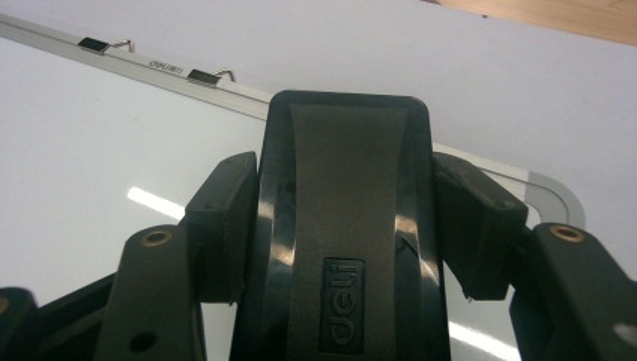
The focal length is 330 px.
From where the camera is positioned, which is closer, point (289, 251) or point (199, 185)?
point (289, 251)

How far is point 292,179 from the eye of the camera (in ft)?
0.280

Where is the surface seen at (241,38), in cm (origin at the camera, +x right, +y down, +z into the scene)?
(-5.2, -9.7, 22.2)

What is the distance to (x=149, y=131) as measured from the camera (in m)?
0.173

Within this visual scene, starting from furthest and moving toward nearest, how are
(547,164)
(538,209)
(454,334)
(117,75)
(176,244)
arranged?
(117,75) → (547,164) → (538,209) → (454,334) → (176,244)

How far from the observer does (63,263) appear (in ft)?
0.461

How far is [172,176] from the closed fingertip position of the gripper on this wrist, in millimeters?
94

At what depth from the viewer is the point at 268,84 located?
200 millimetres

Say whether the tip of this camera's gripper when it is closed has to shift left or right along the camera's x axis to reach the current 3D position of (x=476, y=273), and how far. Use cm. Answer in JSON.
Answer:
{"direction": "right", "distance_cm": 2.7}

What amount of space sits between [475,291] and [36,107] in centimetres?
23.2

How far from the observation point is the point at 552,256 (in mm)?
61

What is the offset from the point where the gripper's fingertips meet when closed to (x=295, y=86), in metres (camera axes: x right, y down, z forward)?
(-0.023, -0.064, 0.087)

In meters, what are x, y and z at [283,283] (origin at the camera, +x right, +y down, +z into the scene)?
(-0.008, 0.023, 0.074)

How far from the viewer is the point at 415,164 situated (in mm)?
88

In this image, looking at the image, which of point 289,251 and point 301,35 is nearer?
point 289,251

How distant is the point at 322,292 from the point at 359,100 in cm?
5.6

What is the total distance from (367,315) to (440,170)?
43 millimetres

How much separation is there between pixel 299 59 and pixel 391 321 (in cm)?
18.0

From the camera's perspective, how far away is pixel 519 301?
6.8 centimetres

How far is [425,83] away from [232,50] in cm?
12.7

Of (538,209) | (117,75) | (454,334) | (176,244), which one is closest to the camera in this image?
(176,244)

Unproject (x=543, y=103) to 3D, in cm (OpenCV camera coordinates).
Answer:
(13.4, -4.6, 19.3)

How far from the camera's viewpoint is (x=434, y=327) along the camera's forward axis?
0.070 m

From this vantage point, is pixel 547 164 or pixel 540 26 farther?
pixel 540 26

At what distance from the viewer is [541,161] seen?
0.173 meters

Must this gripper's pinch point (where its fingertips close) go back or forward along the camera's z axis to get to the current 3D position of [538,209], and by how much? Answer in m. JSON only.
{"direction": "forward", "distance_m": 0.034}

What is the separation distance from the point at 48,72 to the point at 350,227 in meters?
0.219
